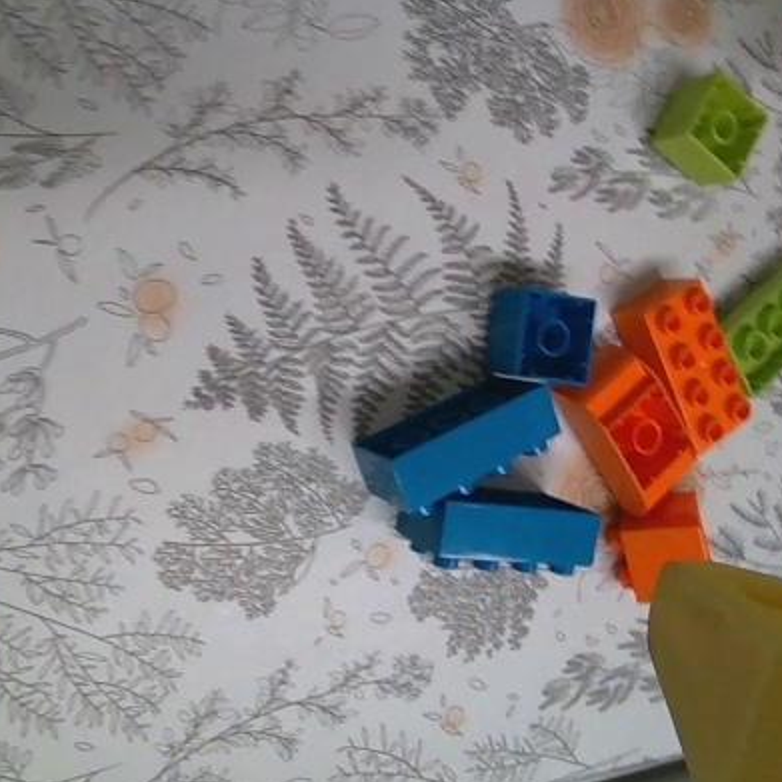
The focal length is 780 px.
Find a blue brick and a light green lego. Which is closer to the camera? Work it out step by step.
Blue brick: pixel (491, 529), depth ≈ 25.8 cm
Light green lego: pixel (709, 129), depth ≈ 30.3 cm
Compare the depths: 25.8 < 30.3
Answer: blue brick
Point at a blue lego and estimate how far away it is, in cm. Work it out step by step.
Pixel: (433, 455)
Endpoints: (368, 487), (550, 400)
Size in the image = √((550 − 368)² + (487 − 400)²) = 202 px
Real size ≈ 6.9 cm
Distance from the camera = focal length × real size ÷ size in the image = 780 × 6.9 ÷ 202 = 26.6 cm
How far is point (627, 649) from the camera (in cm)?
31.8
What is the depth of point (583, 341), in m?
0.282
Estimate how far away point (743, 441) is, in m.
0.338
